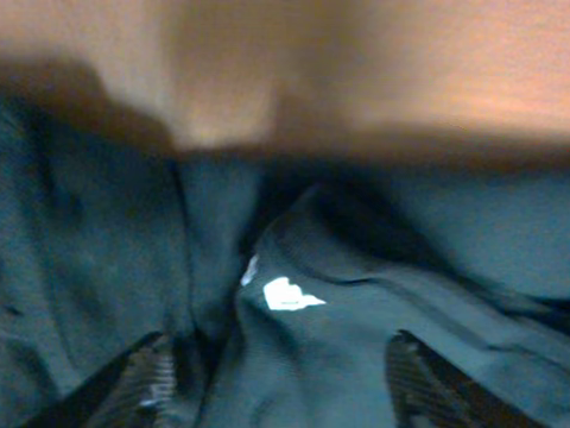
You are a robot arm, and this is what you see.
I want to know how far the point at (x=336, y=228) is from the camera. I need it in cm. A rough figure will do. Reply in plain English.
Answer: In camera coordinates, the point at (x=336, y=228) has a depth of 16 cm.
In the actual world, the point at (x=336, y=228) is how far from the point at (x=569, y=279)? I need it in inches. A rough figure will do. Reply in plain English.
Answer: The segment joining the point at (x=336, y=228) and the point at (x=569, y=279) has a length of 5 in.
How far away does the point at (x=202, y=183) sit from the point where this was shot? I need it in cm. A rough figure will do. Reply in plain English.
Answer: The camera sees the point at (x=202, y=183) at a depth of 15 cm.
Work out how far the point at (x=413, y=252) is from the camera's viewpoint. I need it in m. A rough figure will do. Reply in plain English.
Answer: The distance from the camera to the point at (x=413, y=252) is 0.17 m.
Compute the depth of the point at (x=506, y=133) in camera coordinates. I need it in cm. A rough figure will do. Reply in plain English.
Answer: The point at (x=506, y=133) sits 16 cm from the camera.
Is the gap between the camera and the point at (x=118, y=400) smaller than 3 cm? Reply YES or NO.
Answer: NO.
